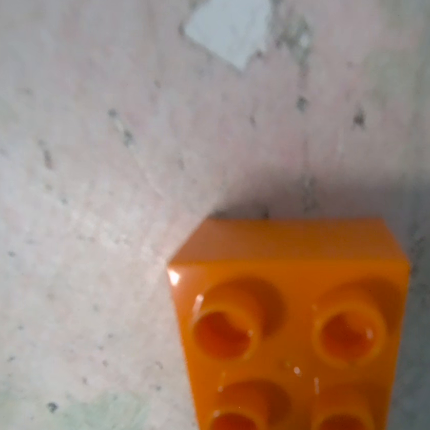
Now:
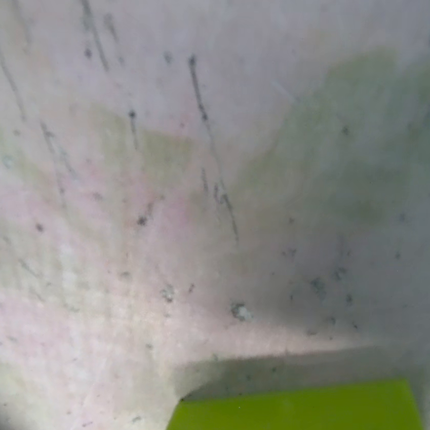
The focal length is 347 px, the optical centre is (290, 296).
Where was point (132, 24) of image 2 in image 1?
out of view
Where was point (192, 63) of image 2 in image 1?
out of view
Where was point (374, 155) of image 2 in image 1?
out of view
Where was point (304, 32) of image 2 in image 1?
out of view
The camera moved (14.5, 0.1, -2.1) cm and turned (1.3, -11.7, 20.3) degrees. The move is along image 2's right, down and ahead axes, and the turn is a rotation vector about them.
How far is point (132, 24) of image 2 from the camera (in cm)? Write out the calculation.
Same point in image 1: out of view, so can't triangulate
Estimated depth: about 6.2 cm
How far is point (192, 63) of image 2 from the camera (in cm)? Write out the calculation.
Same point in image 1: out of view, so can't triangulate
Estimated depth: about 6.4 cm
